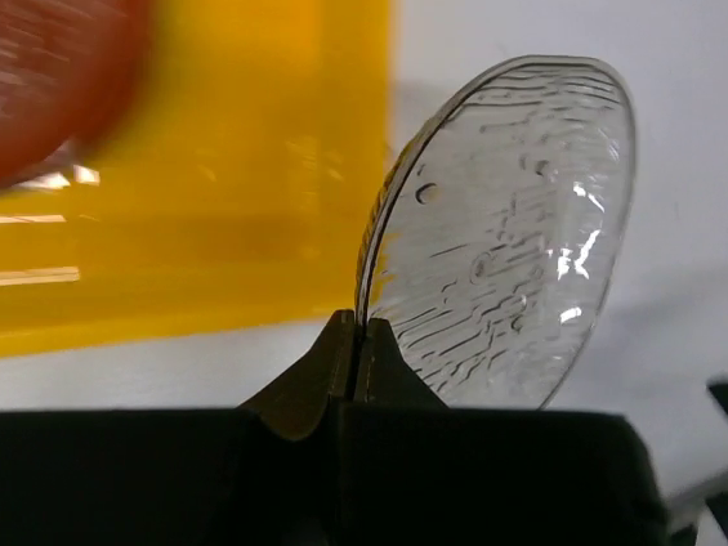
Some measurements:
> From the camera, how far is point (675, 372)? Measure in millimetres. Number only.
517
> Say the depth of point (418, 290). Measure in millimetres. Number only.
165
> How far is point (289, 210) away from point (268, 210)? Measure in millimetres. Number only.
12
> Between point (675, 372) and point (137, 129), how far is it? Measure in millimetres. Number only.
543
> Distance of point (268, 210) from the lens? Measure in millimetres. Number only.
285
> How distant is point (302, 300) from point (418, 290)? Measure in millimetres. Number only.
92
> From this vantage point, how far off is point (302, 300)? Measure in millimetres. Number only.
244
